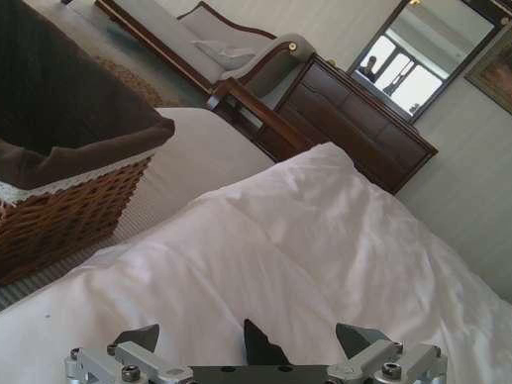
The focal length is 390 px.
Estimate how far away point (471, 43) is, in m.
2.858
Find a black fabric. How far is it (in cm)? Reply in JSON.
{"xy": [59, 119], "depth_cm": 61.3}
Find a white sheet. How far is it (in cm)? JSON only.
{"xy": [299, 247], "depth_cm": 60.9}
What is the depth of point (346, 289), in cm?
63.7
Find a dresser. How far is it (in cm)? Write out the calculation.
Location: (323, 104)
Opposite edges: (294, 81), (413, 174)
Size in the image = sqrt((413 - 294)^2 + (174 - 81)^2) = 151 px
Actual size: about 112.4 cm
Depth = focal length * actual size / size in the image = 390 * 112.4 / 151 = 290.3 cm
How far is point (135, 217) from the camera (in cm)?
73.9
